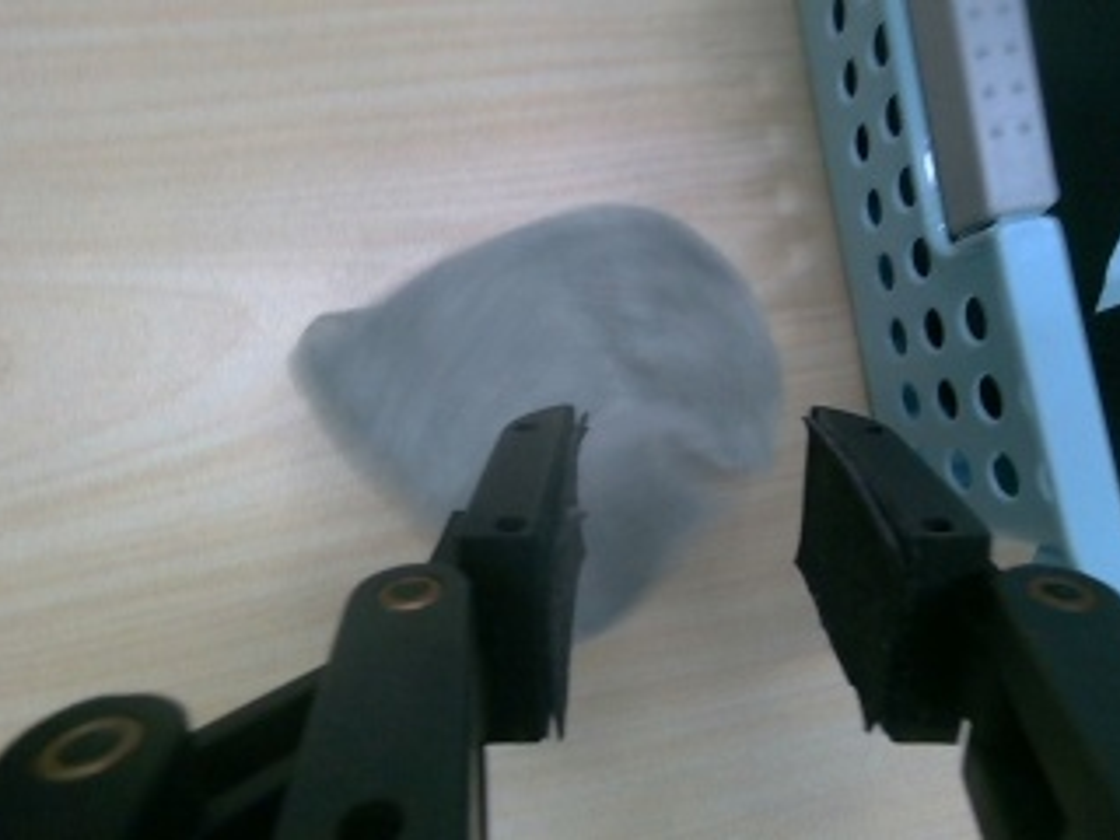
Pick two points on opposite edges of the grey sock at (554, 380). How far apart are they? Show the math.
Real span ≈ 9.5 cm
Opposite edges: (418, 517), (698, 237)
Span in the image = √((698 − 418)² + (517 − 237)²) = 396 px
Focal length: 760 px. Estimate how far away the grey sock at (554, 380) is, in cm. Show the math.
Distance from the camera = focal length × real span / span in the image = 760 × 9.5 / 396 = 18.2 cm
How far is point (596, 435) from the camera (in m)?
0.181
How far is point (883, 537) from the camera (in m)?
0.078
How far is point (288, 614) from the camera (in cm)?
17.2
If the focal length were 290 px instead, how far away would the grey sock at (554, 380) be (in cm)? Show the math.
Distance from the camera = focal length × real span / span in the image = 290 × 9.5 / 396 = 7.0 cm
